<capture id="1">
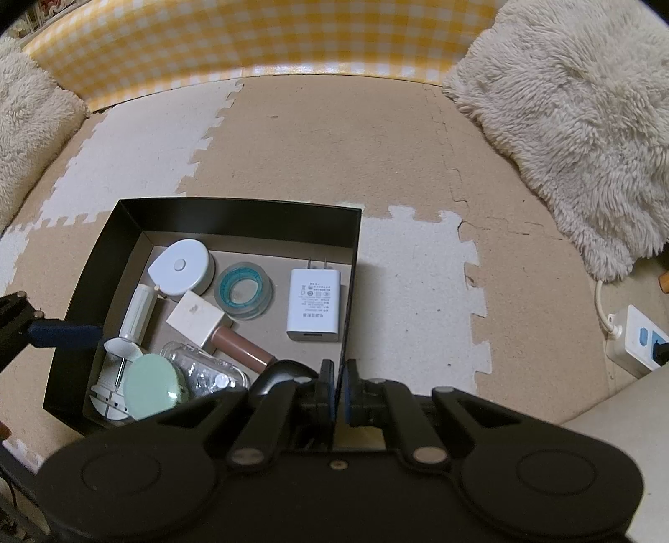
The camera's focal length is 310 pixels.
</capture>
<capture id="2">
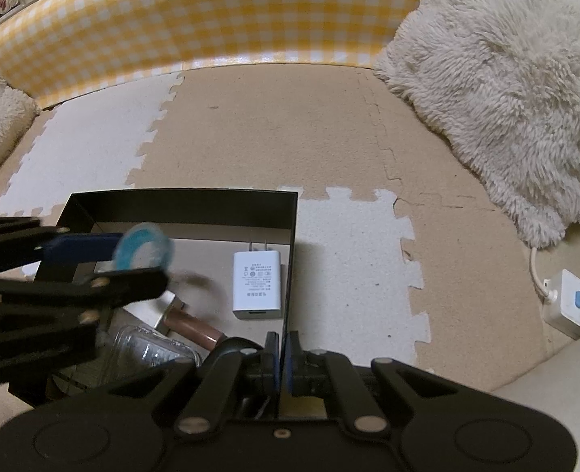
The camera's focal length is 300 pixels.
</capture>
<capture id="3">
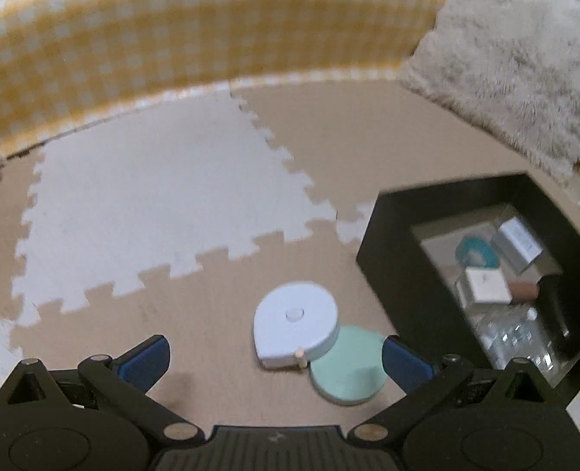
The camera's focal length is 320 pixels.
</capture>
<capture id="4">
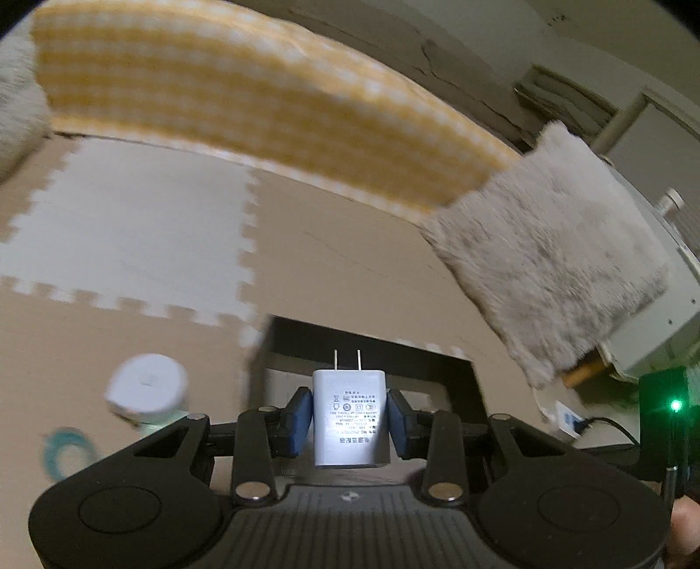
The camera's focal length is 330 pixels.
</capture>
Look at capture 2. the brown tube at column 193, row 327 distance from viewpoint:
7.9 in
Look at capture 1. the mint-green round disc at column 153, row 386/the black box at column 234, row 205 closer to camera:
the mint-green round disc
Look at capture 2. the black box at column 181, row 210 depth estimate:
9.0 in
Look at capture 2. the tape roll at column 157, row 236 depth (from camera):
6.6 in
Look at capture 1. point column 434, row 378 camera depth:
8.4 in
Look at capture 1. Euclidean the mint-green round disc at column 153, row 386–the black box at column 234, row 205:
5.3 in
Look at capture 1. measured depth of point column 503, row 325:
9.1 in
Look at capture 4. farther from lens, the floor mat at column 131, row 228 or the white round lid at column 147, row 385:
the floor mat
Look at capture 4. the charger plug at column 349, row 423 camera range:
5.3 in
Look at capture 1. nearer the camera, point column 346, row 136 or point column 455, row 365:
point column 455, row 365
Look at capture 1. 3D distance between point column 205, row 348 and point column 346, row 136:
10.6 in
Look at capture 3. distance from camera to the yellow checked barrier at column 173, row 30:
12.9 in
